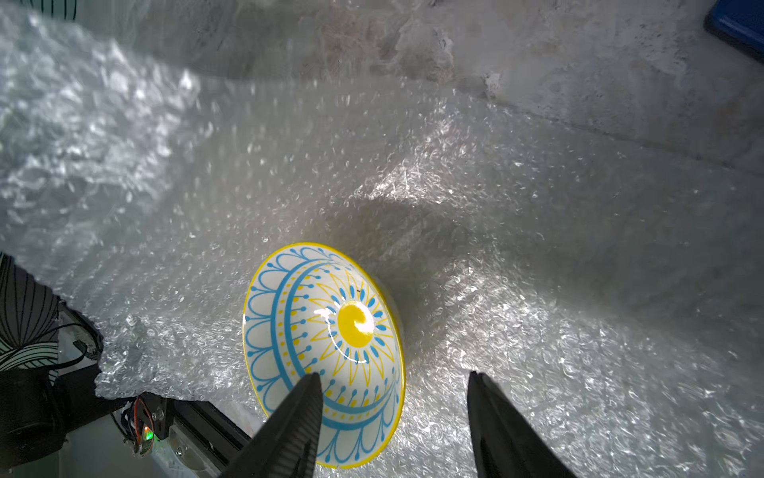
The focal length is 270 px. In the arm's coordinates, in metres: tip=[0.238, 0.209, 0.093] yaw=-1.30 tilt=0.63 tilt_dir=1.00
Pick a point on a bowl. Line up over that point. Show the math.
Bowl: pixel (319, 324)
Where the gripper would land: (447, 318)
Offset right in the image ~ -0.082 m
Offset up in the image ~ -0.006 m
Image right, in the arm's axes = (cos(yaw), sin(yaw)) = (cos(-1.30), sin(-1.30)) = (0.267, -0.964)
Image up, in the arm's axes = (-sin(yaw), cos(yaw)) = (0.964, 0.267)
Move = offset right * image right + offset up * image up = -0.082 * (0.267, -0.964) + (-0.006) * (0.964, 0.267) = (-0.028, 0.077) m
Target = tip + move = (0.238, 0.209) + (-0.028, 0.077) = (0.210, 0.286) m
Length of the move = sqrt((-0.028)**2 + 0.077**2) = 0.082 m
Lined up to begin with (within 0.02 m)? 0.082 >= 0.02, so no
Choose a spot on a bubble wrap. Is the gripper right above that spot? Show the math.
Bubble wrap: pixel (563, 251)
Where the gripper would land: (447, 318)
Offset right in the image ~ 0.063 m
Offset up in the image ~ 0.044 m
Image right, in the arm's axes = (cos(yaw), sin(yaw)) = (cos(-1.30), sin(-1.30)) = (0.267, -0.964)
Image up, in the arm's axes = (-sin(yaw), cos(yaw)) = (0.964, 0.267)
Move = offset right * image right + offset up * image up = 0.063 * (0.267, -0.964) + 0.044 * (0.964, 0.267) = (0.059, -0.049) m
Target = tip + move = (0.238, 0.209) + (0.059, -0.049) = (0.297, 0.160) m
Length of the move = sqrt(0.059**2 + (-0.049)**2) = 0.077 m
Lined up (within 0.02 m)? 0.077 >= 0.02, so no
